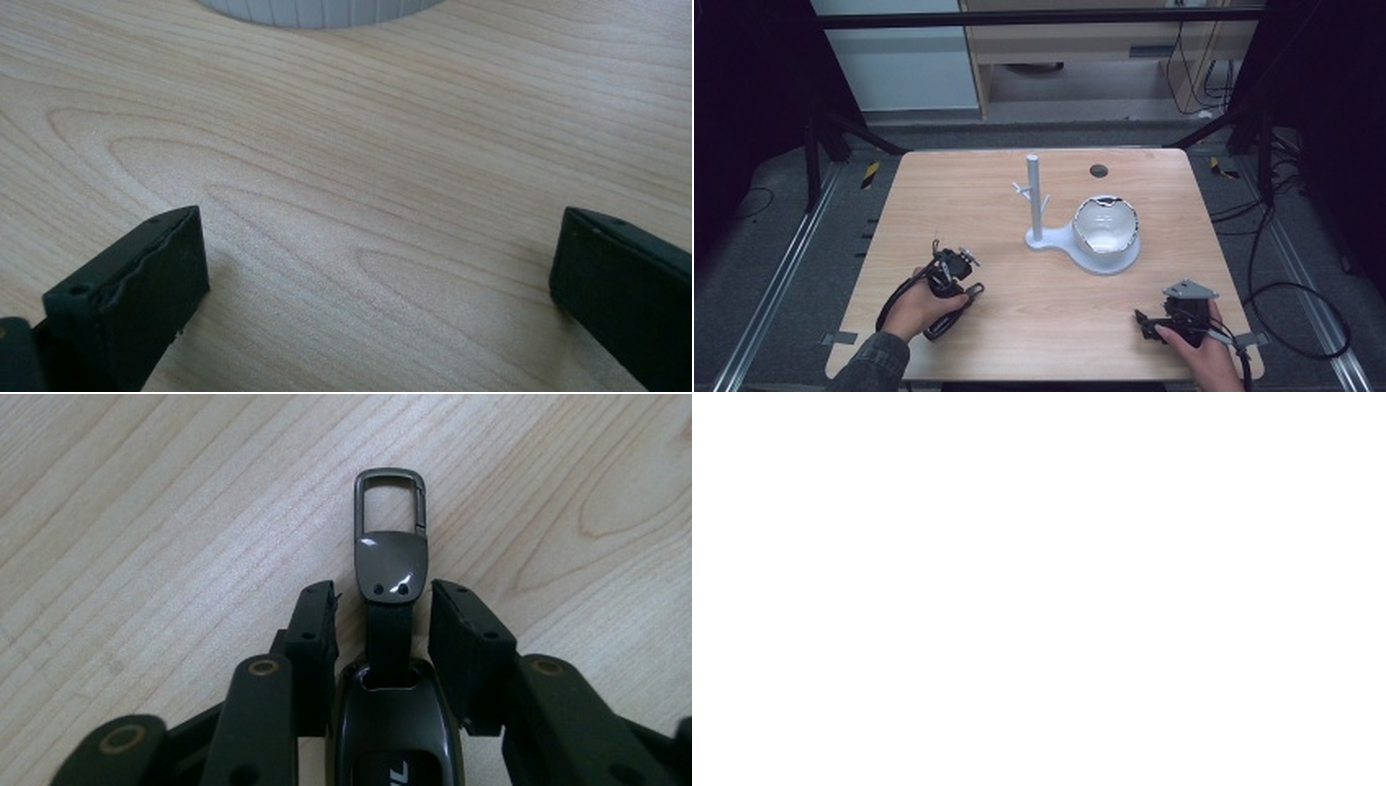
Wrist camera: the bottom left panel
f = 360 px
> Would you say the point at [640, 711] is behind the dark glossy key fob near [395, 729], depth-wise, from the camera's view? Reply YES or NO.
YES.
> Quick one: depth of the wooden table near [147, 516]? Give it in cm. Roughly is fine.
The depth is 12cm.
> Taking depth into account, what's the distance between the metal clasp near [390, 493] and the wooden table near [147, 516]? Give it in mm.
Close to 80mm.
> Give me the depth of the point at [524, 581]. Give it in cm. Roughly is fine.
12cm.
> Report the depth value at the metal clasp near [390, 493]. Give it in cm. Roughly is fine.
11cm.
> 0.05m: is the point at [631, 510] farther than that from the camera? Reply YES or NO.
YES.
